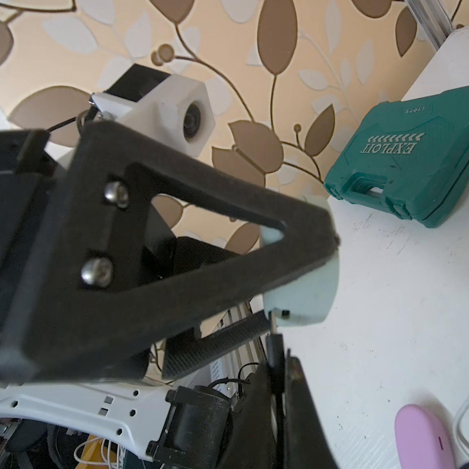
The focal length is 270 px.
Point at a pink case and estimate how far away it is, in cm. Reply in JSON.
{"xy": [426, 452], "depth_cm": 22.9}
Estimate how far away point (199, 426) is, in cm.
29.9
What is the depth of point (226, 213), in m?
0.090
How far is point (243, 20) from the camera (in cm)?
50.4
